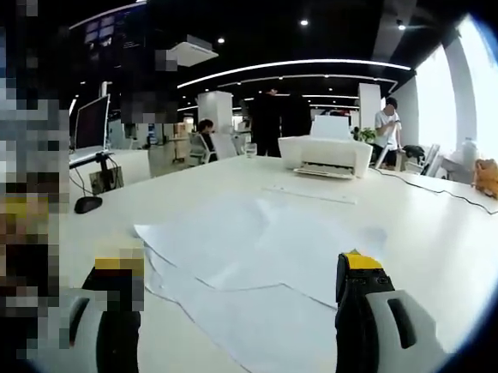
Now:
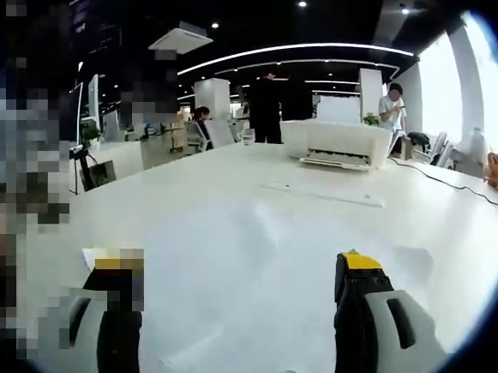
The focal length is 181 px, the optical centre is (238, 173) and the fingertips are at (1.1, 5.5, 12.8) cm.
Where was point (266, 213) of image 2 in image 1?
[264, 213]
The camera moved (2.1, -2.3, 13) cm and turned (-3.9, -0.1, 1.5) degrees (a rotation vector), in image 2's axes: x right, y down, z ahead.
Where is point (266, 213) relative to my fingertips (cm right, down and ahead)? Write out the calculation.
Match in image 1: (264, 213)
Lens distortion: too large to triangulate
Estimated depth ≈ 31.2 cm
Right of the camera ≈ 5.0 cm
Down from the camera ≈ 7.1 cm
From the fingertips = (right, down, depth) − fingertips = (5.0, 7.1, 31.2) − (1.1, 5.5, 12.8) = (3.9, 1.6, 18.4) cm
Between the fingers? no
